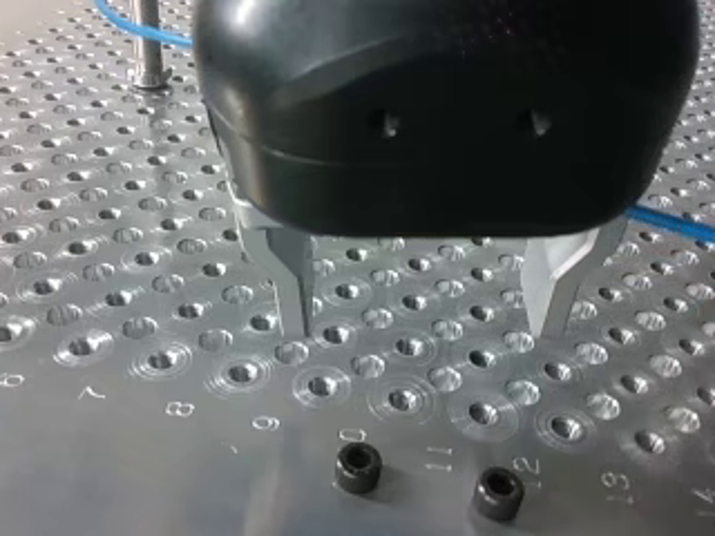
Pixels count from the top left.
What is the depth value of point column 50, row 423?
15.0 cm.
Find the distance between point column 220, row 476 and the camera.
14.3 cm.
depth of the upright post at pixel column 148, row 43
29.9 cm.
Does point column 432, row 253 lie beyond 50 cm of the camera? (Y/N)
N.
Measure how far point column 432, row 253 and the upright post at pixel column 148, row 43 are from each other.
16.7 cm.
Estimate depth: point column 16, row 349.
16.8 cm.
